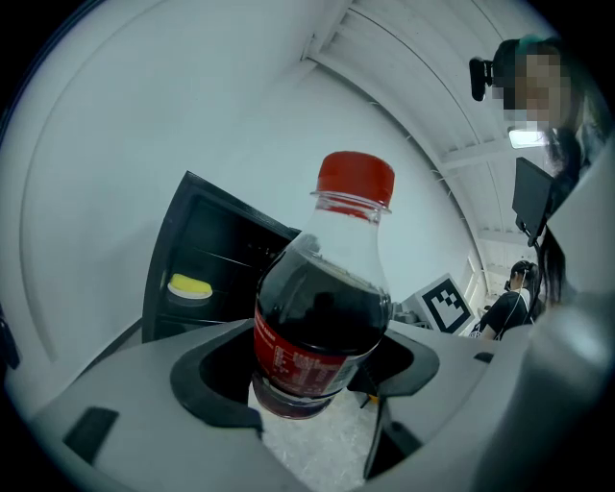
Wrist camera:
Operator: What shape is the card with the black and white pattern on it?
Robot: Square
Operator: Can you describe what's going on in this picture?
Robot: A gripper is holding a plastic bottle of dark drink with a red cap and a red label in a white room. Behind it is an open black container or shelf with a yellow and white item, along with a black and white marker. Two people are partly visible on the right, one of them with a blurred face.
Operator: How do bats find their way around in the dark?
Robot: Many bats make high-pitched calls and listen for the echoes that bounce back.
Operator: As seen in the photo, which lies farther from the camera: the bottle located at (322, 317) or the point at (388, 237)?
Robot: The point at (388, 237) lies farther out.
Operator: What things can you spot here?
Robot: Bottle, gripper, black shelf-like container, yellow and white item, patterned marker, two people, dark screen-like panel
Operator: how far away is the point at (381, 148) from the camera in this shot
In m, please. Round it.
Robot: 1.2 meters, roughly.
